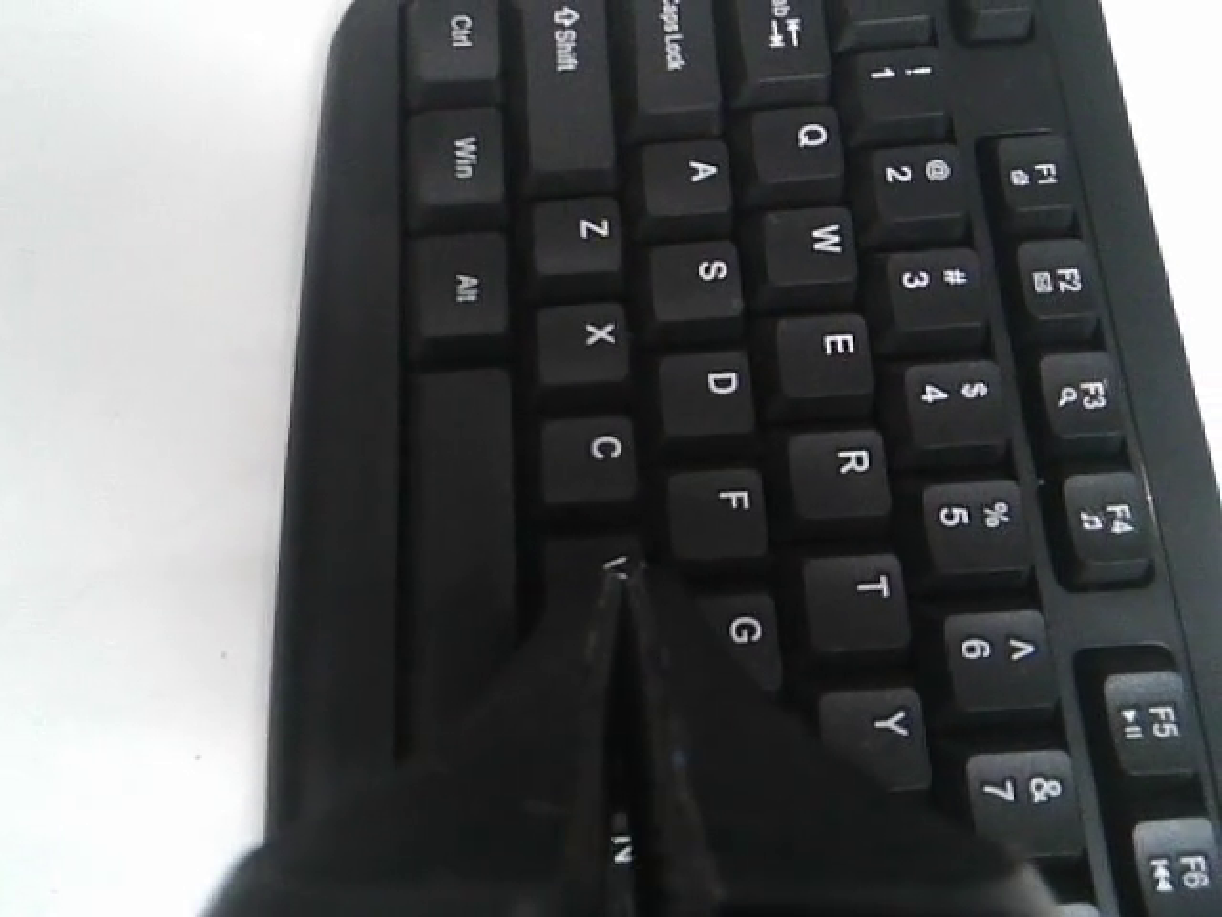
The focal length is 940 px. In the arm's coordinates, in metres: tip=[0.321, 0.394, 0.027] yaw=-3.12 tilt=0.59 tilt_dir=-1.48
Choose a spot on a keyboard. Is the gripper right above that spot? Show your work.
Keyboard: at (764, 287)
Spot straight below the gripper: (622, 680)
Error right in the image ≈ 0.022 m
Error up in the image ≈ 0.062 m
Image right, in the arm's axes = (cos(yaw), sin(yaw)) = (cos(-3.12), sin(-3.12)) = (-1.000, -0.022)
Image up, in the arm's axes = (-sin(yaw), cos(yaw)) = (0.022, -1.000)
Move = error right · image right + error up · image up = 0.022 · (-1.000, -0.022) + 0.062 · (0.022, -1.000) = (-0.021, -0.062) m
Target = tip + move = (0.321, 0.394) + (-0.021, -0.062) = (0.300, 0.332) m
Distance to move = √((-0.021)² + (-0.062)²) = 0.065 m
Lined up (within 0.02 m)? 0.065 ≥ 0.02, so no
